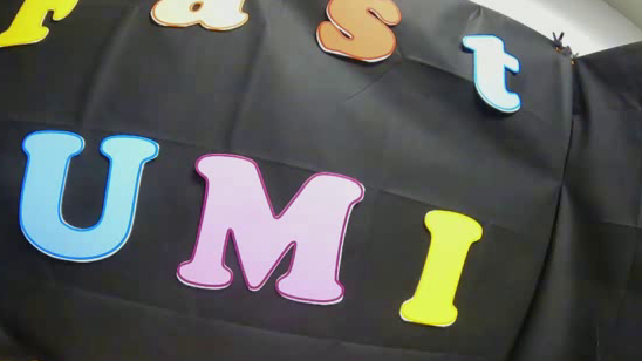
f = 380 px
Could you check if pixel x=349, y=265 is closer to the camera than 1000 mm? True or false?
True.

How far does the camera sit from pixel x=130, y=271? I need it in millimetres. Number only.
733

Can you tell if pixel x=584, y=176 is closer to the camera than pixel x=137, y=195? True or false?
False.

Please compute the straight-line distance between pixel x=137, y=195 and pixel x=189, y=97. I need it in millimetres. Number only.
271

